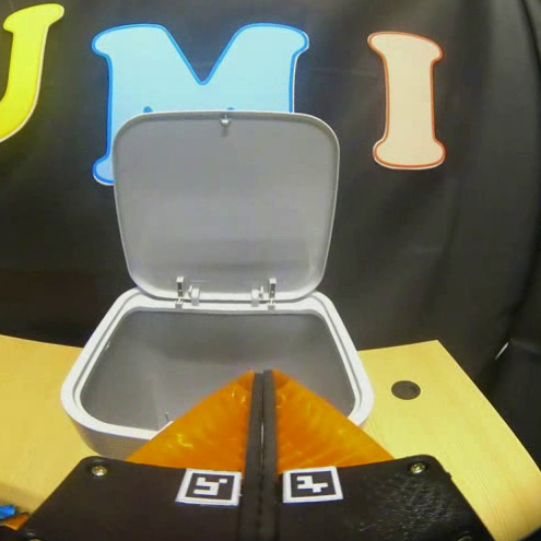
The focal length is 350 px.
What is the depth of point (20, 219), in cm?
49.4
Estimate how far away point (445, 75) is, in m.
0.53
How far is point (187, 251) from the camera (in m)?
0.31
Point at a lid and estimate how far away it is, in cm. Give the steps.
Pixel: (225, 174)
Edge pixels: (116, 205), (333, 205)
Apparent size = 333 - 116 = 217 px
Actual size ≈ 19.3 cm
Depth = focal length × actual size / apparent size = 350 × 19.3 / 217 = 31.1 cm
